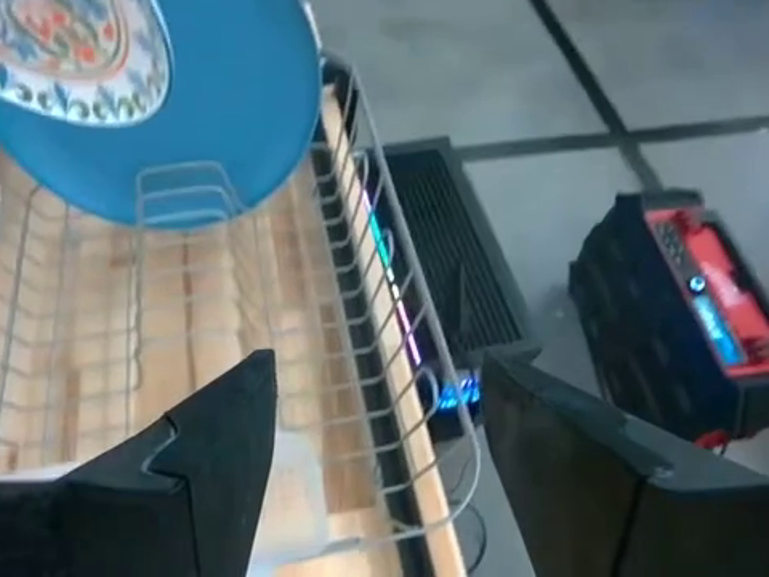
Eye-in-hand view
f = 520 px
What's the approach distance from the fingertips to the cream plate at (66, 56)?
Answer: 225 mm
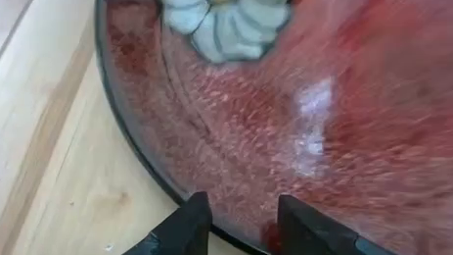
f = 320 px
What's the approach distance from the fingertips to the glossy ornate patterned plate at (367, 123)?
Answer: 22 mm
